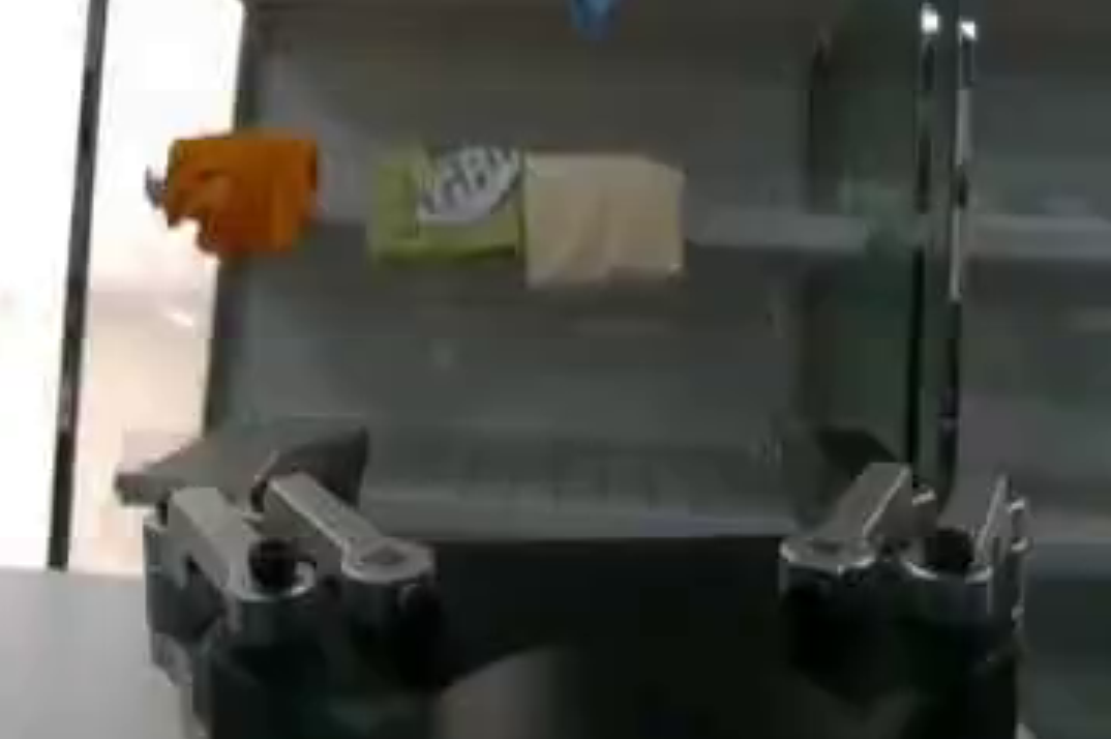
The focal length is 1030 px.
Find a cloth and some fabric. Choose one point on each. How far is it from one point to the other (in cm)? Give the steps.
Cloth: at (606, 200), depth: about 123.4 cm
Fabric: at (240, 184), depth: about 123.9 cm
Difference in the image plane: about 44.1 cm
Depth difference = 123.9 - 123.4 = 0.5 cm
Straight-line distance = sqrt(difference in the image plane^2 + depth difference^2) = sqrt(44.1^2 + 0.5^2) = 44.1 cm
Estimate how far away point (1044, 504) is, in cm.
136.5
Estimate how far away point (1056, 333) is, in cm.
155.0
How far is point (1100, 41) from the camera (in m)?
1.496
